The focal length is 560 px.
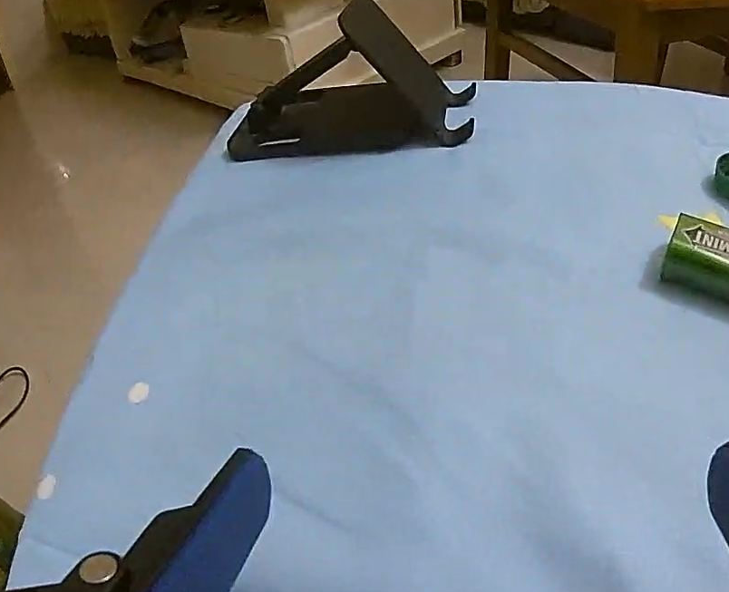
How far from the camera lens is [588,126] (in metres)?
0.289

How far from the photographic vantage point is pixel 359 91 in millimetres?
327

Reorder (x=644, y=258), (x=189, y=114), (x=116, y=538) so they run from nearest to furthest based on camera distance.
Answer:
(x=116, y=538) < (x=644, y=258) < (x=189, y=114)

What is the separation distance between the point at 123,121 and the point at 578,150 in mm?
1679

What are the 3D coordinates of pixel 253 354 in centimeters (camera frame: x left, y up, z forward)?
(4.4, -2.2, 21.6)

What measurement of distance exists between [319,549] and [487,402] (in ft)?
0.242

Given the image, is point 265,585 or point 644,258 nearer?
point 265,585

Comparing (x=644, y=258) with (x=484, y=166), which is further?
(x=484, y=166)

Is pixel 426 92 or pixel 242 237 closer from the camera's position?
pixel 242 237

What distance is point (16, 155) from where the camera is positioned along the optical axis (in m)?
1.700

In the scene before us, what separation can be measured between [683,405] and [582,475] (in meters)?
0.045

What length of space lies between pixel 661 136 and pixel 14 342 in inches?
45.78

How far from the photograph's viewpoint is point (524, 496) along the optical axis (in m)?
0.155

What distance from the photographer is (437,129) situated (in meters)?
0.293

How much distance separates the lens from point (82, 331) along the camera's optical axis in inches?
37.78

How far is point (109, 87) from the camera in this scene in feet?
6.294

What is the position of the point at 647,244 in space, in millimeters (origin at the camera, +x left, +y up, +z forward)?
(-121, 23, 217)

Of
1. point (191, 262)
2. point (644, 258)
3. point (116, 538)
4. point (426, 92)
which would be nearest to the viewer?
point (116, 538)

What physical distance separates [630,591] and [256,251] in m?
0.209

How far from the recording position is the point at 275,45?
1.099 m

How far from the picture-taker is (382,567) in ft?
0.486

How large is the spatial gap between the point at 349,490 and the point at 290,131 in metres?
0.221

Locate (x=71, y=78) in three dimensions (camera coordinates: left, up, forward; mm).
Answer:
(1420, 978, 2197)
